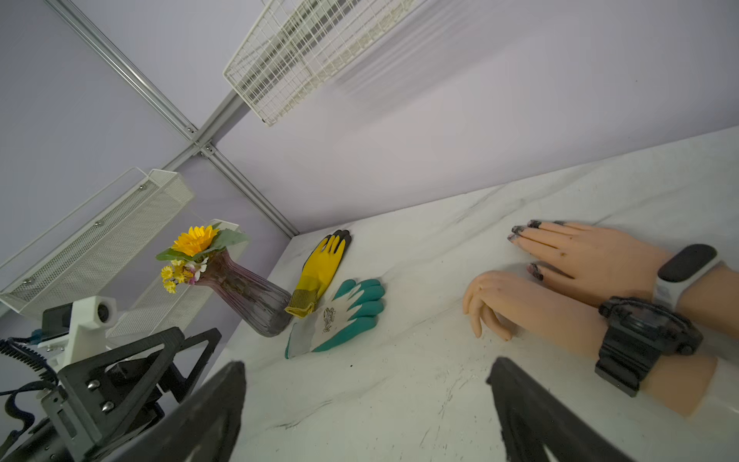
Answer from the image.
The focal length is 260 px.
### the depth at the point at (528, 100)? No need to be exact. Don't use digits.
thirty-nine centimetres

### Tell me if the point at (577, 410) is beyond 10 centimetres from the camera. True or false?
true

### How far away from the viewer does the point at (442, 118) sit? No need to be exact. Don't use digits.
forty-six centimetres

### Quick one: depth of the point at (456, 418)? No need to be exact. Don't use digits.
twenty-nine centimetres

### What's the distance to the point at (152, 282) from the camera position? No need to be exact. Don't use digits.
sixty-three centimetres

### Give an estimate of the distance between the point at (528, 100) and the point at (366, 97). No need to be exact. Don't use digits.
twenty-seven centimetres

